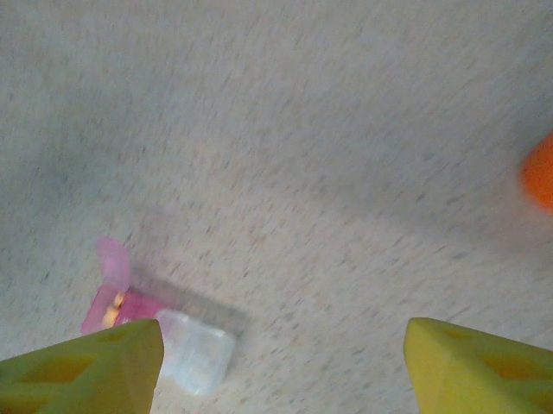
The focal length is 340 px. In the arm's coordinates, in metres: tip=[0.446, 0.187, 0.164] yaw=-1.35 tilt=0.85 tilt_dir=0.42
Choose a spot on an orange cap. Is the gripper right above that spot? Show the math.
Orange cap: pixel (538, 166)
Where the gripper would land: (330, 338)
Error right in the image ≈ 0.134 m
Error up in the image ≈ 0.097 m
Image right, in the arm's axes = (cos(yaw), sin(yaw)) = (cos(-1.35), sin(-1.35)) = (0.219, -0.976)
Image up, in the arm's axes = (-sin(yaw), cos(yaw)) = (0.976, 0.219)
Move = error right * image right + error up * image up = 0.134 * (0.219, -0.976) + 0.097 * (0.976, 0.219) = (0.124, -0.110) m
Target = tip + move = (0.446, 0.187) + (0.124, -0.110) = (0.570, 0.077) m
Length of the move = sqrt(0.124^2 + (-0.110)^2) = 0.166 m
Lined up (within 0.02 m)? 0.166 >= 0.02, so no
